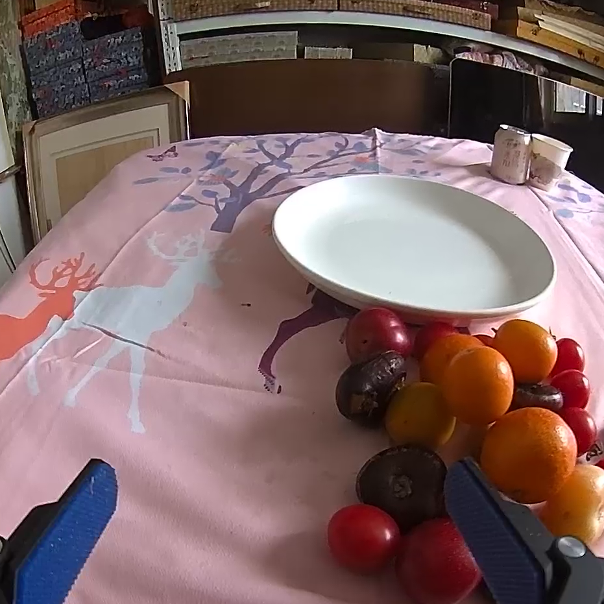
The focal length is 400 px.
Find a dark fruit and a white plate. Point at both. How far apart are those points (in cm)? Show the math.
Dark fruit: pixel (367, 385), depth ≈ 19.5 cm
White plate: pixel (421, 248), depth ≈ 35.1 cm
Offset across the image ≈ 14.5 cm
Depth offset = 35.1 - 19.5 = 15.6 cm
Straight-line distance = sqrt(offset across the image^2 + depth offset^2) = sqrt(14.5^2 + 15.6^2) = 21.3 cm
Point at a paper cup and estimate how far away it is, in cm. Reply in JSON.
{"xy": [551, 154], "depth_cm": 46.3}
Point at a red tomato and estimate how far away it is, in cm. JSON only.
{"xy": [363, 535], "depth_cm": 14.9}
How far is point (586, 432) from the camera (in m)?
0.175
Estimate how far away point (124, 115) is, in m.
1.099
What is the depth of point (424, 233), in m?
0.371
